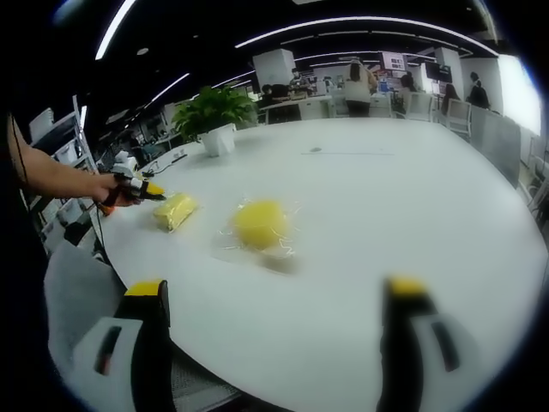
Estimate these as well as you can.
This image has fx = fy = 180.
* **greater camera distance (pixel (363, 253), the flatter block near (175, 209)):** flatter block near (175, 209)
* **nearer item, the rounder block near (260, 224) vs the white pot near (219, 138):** rounder block
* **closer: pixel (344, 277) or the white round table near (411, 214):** pixel (344, 277)
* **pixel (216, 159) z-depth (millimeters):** 755
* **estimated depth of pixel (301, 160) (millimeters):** 518
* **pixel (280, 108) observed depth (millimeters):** 3427
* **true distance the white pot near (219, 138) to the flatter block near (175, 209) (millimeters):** 468
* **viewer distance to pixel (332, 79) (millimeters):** 5063
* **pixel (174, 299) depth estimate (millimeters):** 214
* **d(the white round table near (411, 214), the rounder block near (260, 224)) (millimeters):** 254
